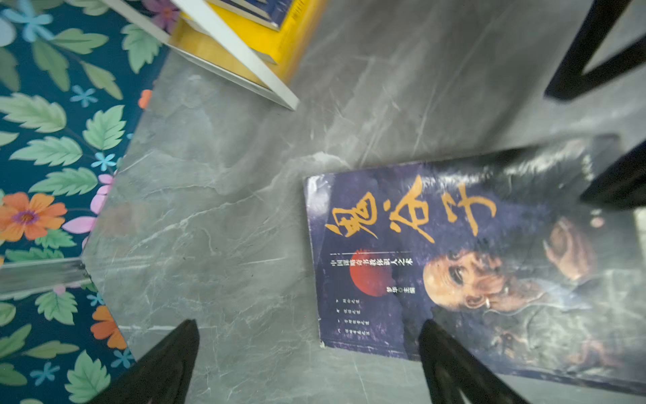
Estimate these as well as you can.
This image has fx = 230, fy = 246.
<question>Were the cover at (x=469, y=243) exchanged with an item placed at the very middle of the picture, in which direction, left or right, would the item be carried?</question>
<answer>right</answer>
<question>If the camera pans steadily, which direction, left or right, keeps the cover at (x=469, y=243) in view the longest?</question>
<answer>right</answer>
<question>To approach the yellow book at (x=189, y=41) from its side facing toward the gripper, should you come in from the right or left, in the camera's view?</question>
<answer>right</answer>
